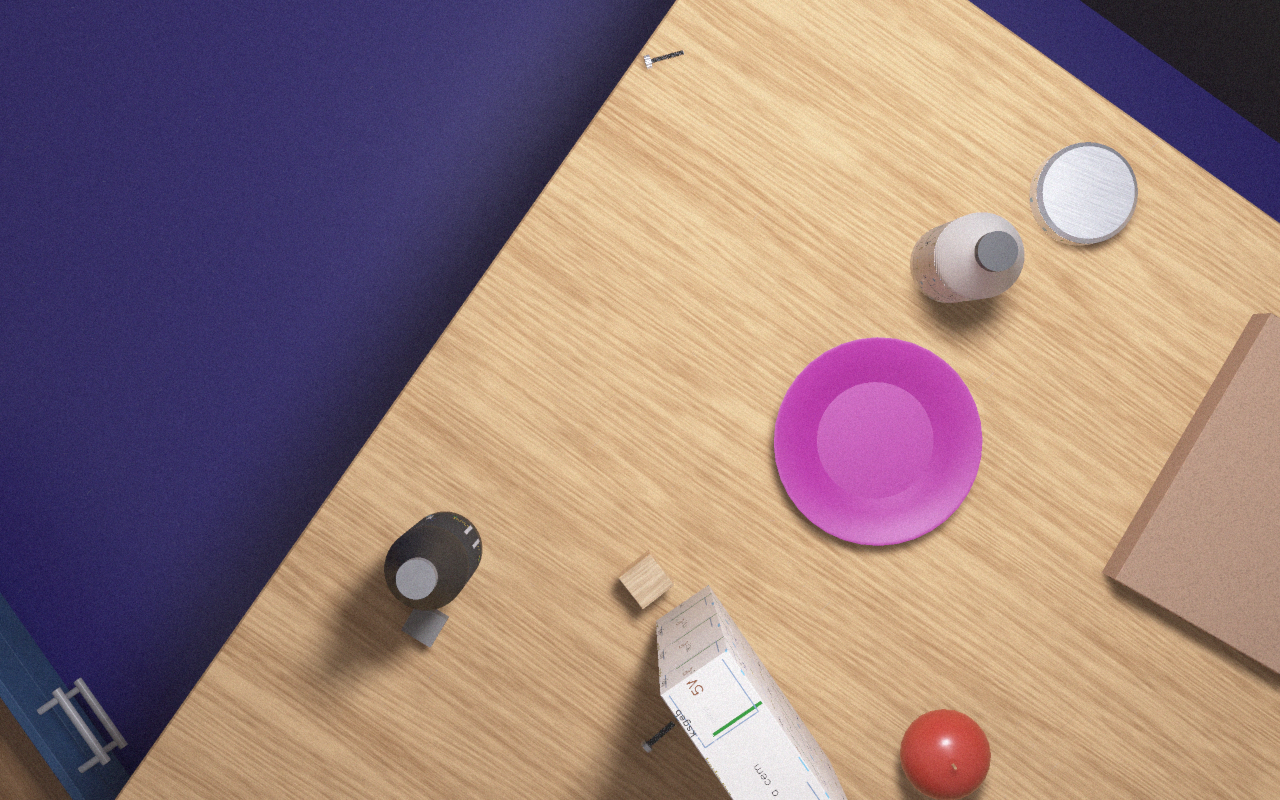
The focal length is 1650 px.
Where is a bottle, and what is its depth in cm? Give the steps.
Position in the image: (433, 560)
Opposite edges: (405, 532), (461, 588)
Size in the image = √((461 − 405)² + (588 − 532)²) = 79 px
True size ≈ 6.1 cm
Distance = focal length × true size ÷ size in the image = 1650 × 6.1 ÷ 79 = 127.4 cm
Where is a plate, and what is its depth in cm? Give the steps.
Position in the image: (878, 441)
Opposite edges: (785, 487), (970, 395)
Size in the image = √((970 − 785)² + (487 − 395)²) = 207 px
True size ≈ 17.6 cm
Distance = focal length × true size ÷ size in the image = 1650 × 17.6 ÷ 207 = 140.3 cm
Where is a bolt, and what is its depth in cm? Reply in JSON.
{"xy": [656, 737], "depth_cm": 142.4}
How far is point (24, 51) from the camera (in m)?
2.085
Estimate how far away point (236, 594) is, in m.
2.108
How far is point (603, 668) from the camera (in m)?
1.429
